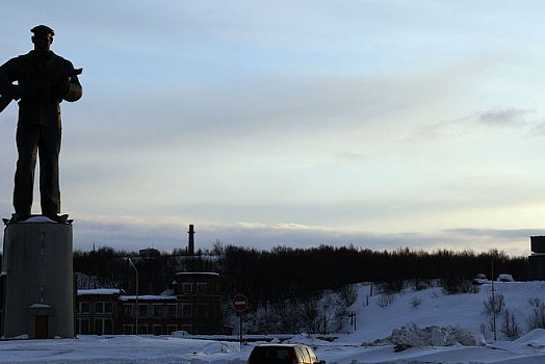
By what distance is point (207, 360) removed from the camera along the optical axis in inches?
1257

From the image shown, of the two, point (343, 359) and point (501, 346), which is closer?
point (343, 359)

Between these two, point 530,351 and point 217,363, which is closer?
point 217,363

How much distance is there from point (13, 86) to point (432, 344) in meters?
33.0

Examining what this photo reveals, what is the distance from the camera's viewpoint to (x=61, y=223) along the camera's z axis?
60909mm

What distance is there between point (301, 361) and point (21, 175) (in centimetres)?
4027

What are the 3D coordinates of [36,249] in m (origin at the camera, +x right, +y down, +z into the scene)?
(-13.85, 3.95, 59.65)

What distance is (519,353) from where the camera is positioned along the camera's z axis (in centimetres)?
3328

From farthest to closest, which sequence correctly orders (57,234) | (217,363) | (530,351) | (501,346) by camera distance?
(57,234) > (501,346) > (530,351) > (217,363)

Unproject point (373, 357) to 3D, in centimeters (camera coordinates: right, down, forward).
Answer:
(334, 577, 3318)

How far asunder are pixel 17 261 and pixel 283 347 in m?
37.1

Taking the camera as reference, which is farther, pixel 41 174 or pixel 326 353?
pixel 41 174

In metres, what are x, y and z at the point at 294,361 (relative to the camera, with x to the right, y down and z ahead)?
(0.56, 4.53, 25.50)

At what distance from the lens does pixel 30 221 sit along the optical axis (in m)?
60.3

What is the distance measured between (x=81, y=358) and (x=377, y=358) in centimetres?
2052

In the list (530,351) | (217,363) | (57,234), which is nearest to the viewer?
(217,363)

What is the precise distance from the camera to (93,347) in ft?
180

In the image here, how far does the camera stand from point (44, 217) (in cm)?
6083

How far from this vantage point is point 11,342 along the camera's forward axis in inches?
2251

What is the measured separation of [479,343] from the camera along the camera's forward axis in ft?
138

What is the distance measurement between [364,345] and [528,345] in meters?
12.6

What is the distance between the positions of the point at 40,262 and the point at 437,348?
108 ft

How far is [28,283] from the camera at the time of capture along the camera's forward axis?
59.6 m
